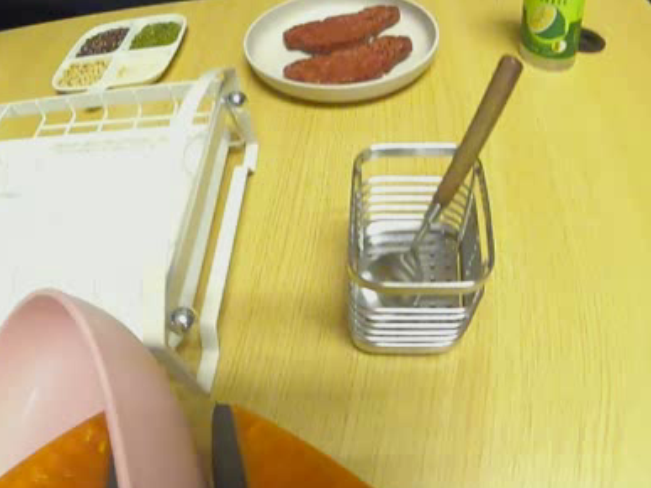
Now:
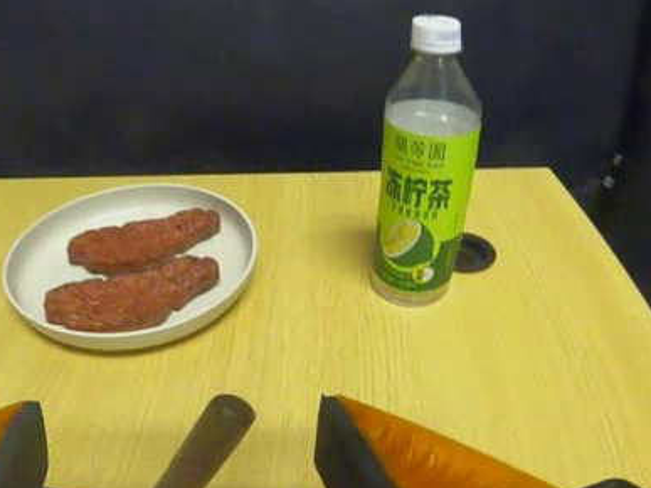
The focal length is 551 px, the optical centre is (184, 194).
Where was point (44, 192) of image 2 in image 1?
[241, 4]
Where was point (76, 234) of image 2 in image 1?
[287, 29]
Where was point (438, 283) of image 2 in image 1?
[569, 54]
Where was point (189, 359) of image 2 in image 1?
[405, 106]
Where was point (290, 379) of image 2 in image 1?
hidden
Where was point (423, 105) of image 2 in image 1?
out of view
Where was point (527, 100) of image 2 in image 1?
out of view
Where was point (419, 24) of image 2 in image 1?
out of view
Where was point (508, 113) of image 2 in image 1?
out of view
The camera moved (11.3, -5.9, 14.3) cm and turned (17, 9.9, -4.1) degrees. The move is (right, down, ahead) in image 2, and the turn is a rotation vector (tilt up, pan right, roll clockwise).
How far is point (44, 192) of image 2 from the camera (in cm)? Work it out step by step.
Match in image 1: (241, 4)
Lens distortion: too large to triangulate
Depth ≈ 56.7 cm
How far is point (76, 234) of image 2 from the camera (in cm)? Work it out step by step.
Match in image 1: (287, 29)
Lens distortion: too large to triangulate
Depth ≈ 45.5 cm
